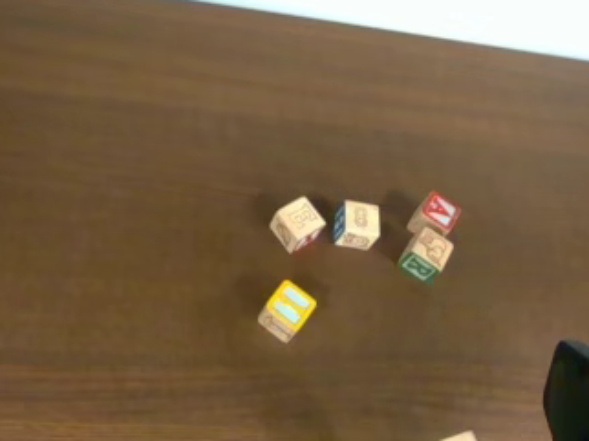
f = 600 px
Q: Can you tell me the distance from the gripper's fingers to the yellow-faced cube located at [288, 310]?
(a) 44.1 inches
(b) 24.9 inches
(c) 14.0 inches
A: c
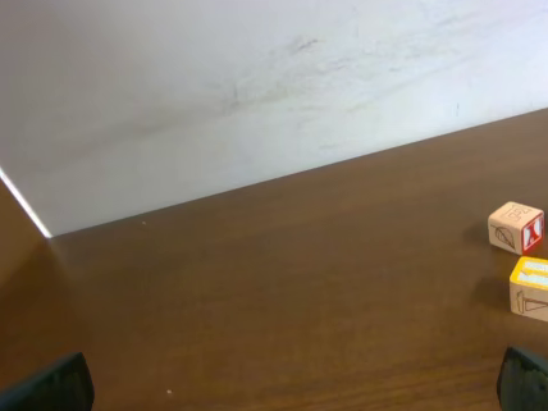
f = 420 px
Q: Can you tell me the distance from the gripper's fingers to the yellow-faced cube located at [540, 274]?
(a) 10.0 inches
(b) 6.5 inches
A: a
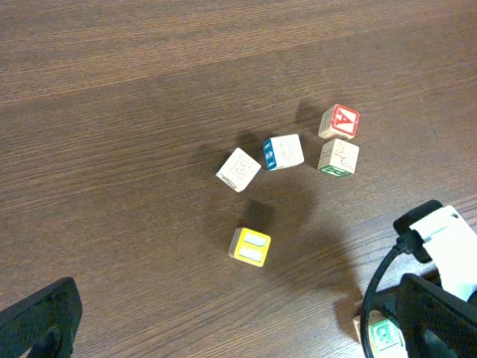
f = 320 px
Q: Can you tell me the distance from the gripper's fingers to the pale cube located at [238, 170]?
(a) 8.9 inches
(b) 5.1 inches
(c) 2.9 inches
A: a
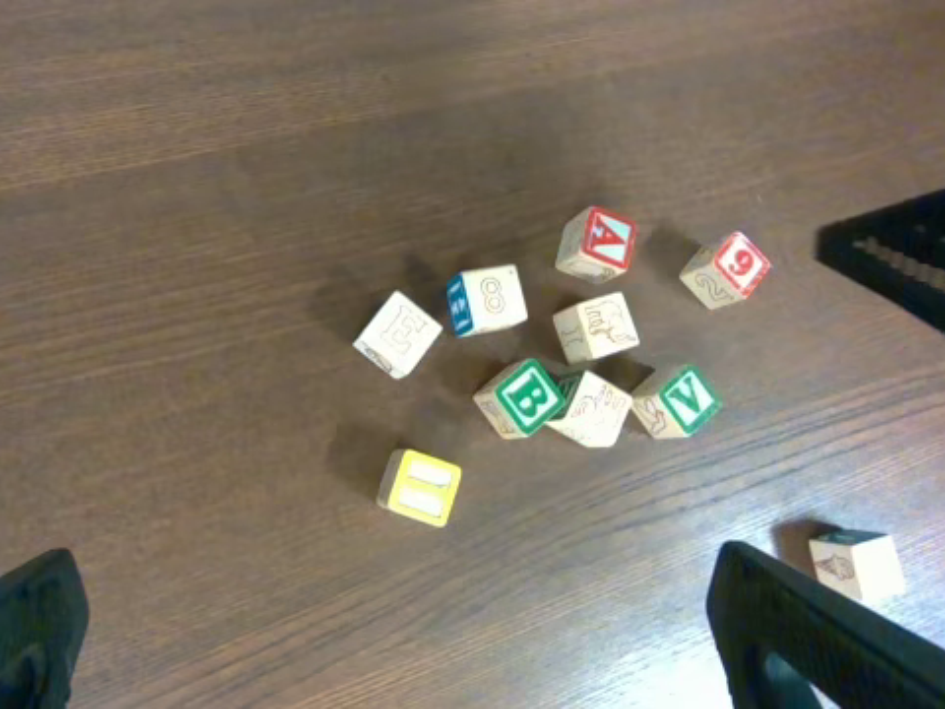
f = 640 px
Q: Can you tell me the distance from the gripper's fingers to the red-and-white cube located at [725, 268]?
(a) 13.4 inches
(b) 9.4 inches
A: a
